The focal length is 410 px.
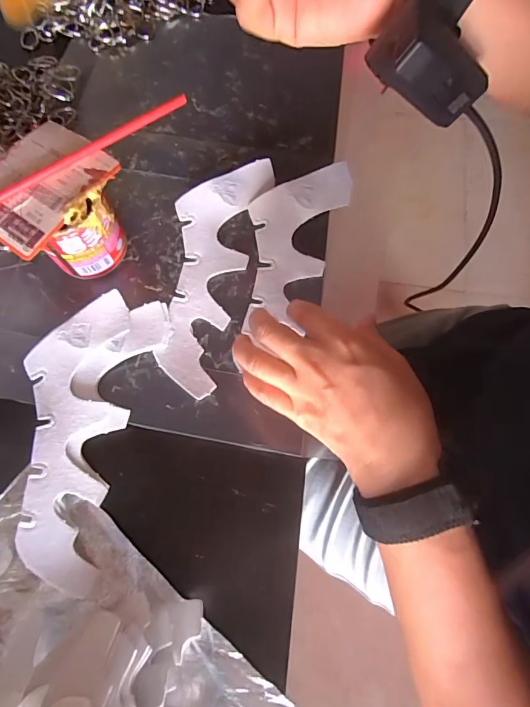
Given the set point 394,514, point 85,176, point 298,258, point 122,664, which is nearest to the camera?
point 394,514

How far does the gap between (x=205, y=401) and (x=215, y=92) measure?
312mm

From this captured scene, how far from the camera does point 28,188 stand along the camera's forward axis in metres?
0.283

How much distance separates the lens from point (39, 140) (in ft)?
0.977

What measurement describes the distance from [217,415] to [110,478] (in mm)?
92

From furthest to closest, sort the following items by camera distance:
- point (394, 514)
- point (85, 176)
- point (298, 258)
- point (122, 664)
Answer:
1. point (298, 258)
2. point (85, 176)
3. point (122, 664)
4. point (394, 514)

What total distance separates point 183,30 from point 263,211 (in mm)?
253

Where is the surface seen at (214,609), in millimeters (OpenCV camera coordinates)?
(-36, 173, 277)

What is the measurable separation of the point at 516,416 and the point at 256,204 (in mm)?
263

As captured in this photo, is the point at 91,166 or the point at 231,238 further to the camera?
the point at 231,238

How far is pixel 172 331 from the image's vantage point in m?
0.330

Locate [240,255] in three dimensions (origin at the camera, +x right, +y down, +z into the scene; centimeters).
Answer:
(-2.3, -8.6, 35.2)

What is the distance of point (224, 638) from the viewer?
27.2 centimetres

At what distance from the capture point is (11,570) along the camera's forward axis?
282mm

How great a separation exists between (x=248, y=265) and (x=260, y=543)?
0.220 m

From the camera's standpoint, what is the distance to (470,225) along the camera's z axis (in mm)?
1338

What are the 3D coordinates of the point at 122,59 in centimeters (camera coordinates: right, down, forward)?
(-15.3, -31.4, 41.9)

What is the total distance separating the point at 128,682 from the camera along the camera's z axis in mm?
251

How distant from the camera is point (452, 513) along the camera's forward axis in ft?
0.675

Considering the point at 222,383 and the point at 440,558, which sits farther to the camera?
the point at 222,383

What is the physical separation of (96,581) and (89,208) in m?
0.263

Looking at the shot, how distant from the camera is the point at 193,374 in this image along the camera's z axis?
31.9cm

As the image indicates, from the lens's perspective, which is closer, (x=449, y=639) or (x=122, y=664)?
(x=449, y=639)
